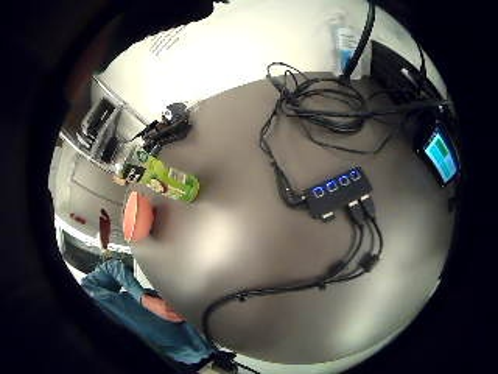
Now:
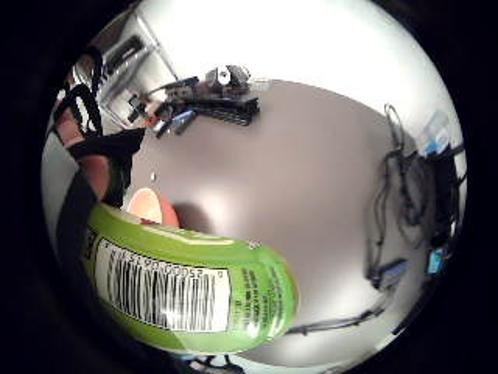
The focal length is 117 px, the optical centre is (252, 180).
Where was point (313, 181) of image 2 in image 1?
[217, 147]
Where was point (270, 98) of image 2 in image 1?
[199, 114]
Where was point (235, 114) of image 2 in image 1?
[178, 134]
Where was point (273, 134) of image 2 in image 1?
[197, 135]
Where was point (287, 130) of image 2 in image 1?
[205, 127]
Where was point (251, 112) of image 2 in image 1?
[187, 129]
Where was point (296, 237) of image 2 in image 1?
[208, 187]
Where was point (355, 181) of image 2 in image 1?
[252, 129]
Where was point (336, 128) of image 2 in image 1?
[239, 105]
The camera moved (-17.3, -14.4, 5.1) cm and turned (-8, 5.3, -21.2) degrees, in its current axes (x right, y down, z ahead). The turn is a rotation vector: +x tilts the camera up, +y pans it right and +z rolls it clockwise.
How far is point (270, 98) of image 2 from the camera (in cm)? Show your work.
In image 1: (199, 114)
Lens distortion: too large to triangulate
Depth ≈ 28.7 cm
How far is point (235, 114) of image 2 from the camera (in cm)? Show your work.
In image 1: (178, 134)
Lens distortion: too large to triangulate
Depth ≈ 26.3 cm
